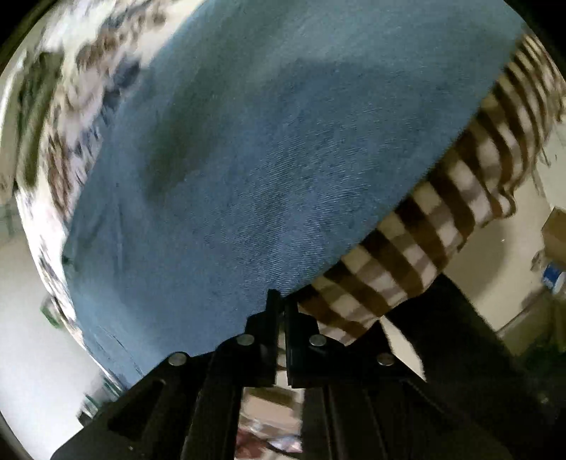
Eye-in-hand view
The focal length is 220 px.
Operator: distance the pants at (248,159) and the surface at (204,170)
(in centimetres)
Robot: 3.1 cm
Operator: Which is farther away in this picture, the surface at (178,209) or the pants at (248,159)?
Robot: The surface at (178,209)
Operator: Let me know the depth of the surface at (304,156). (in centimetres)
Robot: 9.5 cm
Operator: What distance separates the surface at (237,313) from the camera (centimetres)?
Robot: 12.4 cm
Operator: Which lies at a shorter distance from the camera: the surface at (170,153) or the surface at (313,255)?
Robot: The surface at (313,255)
